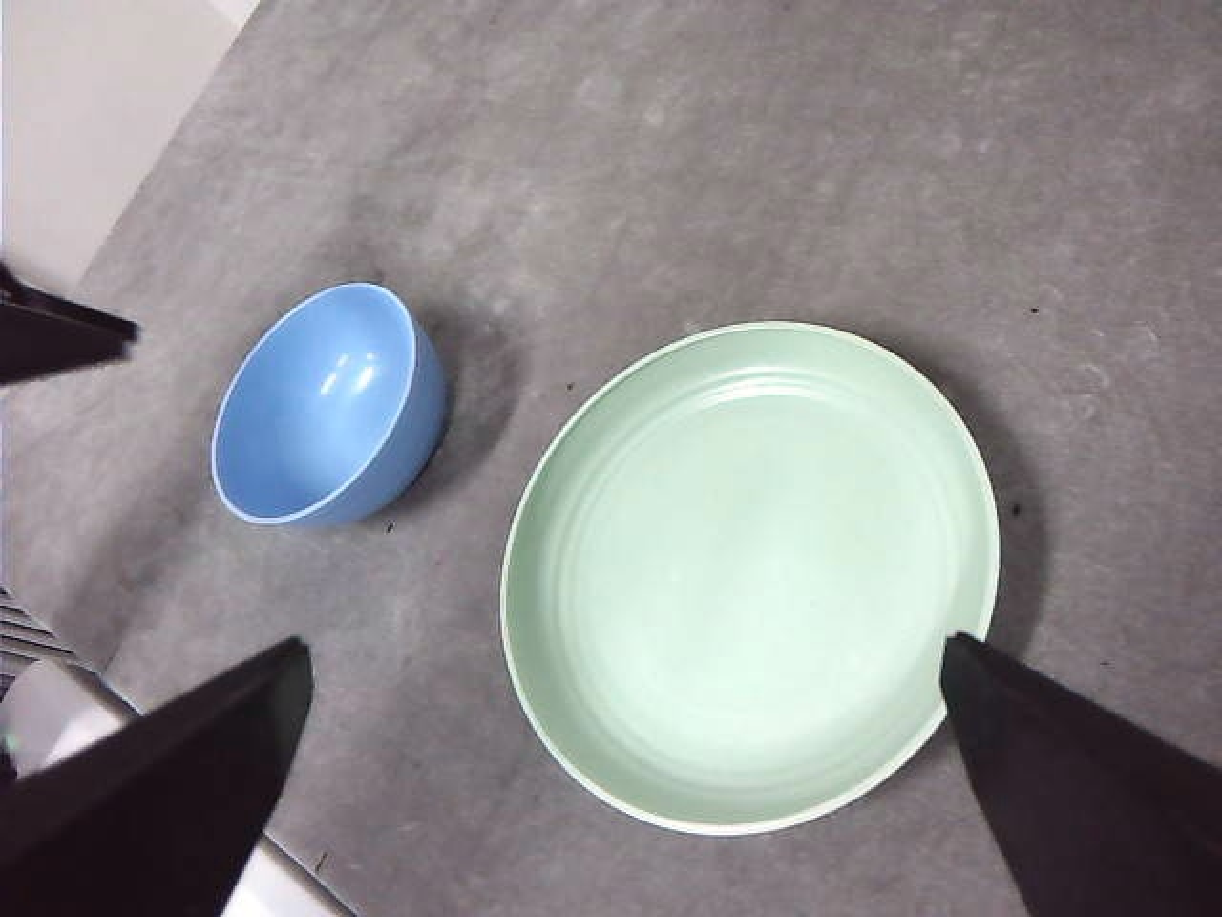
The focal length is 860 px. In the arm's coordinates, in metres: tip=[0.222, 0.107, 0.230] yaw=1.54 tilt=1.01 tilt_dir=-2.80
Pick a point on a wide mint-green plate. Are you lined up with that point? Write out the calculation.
Wide mint-green plate: pixel (753, 535)
Spot straight below the gripper: (946, 840)
Offset right in the image ≈ -0.052 m
Offset up in the image ≈ 0.113 m
Image right, in the arm's axes = (cos(yaw), sin(yaw)) = (cos(1.54), sin(1.54)) = (0.031, 1.000)
Image up, in the arm's axes = (-sin(yaw), cos(yaw)) = (-1.000, 0.031)
Move = offset right * image right + offset up * image up = -0.052 * (0.031, 1.000) + 0.113 * (-1.000, 0.031) = (-0.115, -0.048) m
Target = tip + move = (0.222, 0.107) + (-0.115, -0.048) = (0.107, 0.059) m
Distance to move = sqrt((-0.115)^2 + (-0.048)^2) = 0.125 m
Lined up (within 0.02 m)? 0.125 >= 0.02, so no
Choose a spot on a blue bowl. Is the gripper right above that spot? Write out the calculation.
Blue bowl: pixel (333, 409)
Spot straight below the gripper: (946, 840)
Offset right in the image ≈ -0.294 m
Offset up in the image ≈ 0.240 m
Image right, in the arm's axes = (cos(yaw), sin(yaw)) = (cos(1.54), sin(1.54)) = (0.031, 1.000)
Image up, in the arm's axes = (-sin(yaw), cos(yaw)) = (-1.000, 0.031)
Move = offset right * image right + offset up * image up = -0.294 * (0.031, 1.000) + 0.240 * (-1.000, 0.031) = (-0.249, -0.287) m
Target = tip + move = (0.222, 0.107) + (-0.249, -0.287) = (-0.027, -0.180) m
Distance to move = sqrt((-0.249)^2 + (-0.287)^2) = 0.380 m
Lined up (within 0.02 m)? 0.380 >= 0.02, so no
